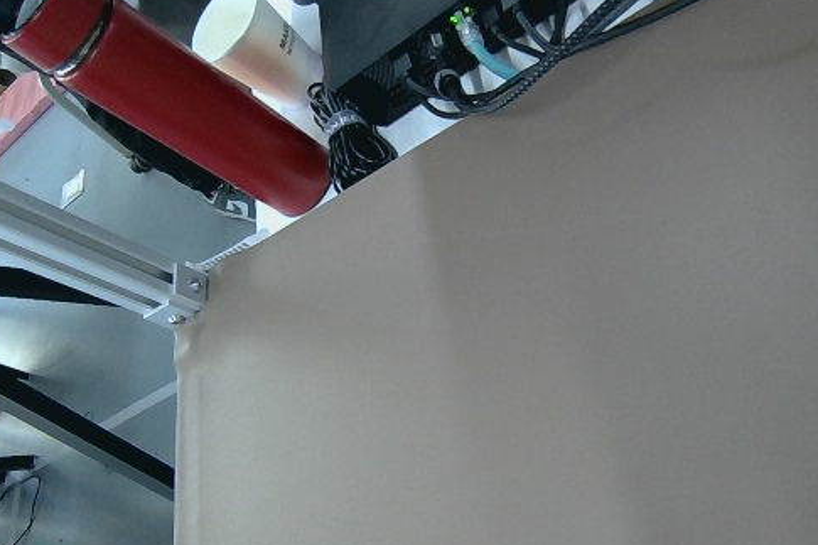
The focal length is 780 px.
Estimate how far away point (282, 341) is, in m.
0.464
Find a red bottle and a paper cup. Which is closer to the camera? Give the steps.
Red bottle: pixel (80, 34), depth ≈ 44.3 cm
Paper cup: pixel (240, 36), depth ≈ 57.0 cm
Compare the depths: 44.3 < 57.0
Closer to the camera: red bottle
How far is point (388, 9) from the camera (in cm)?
52.9
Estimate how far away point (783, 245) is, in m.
0.313
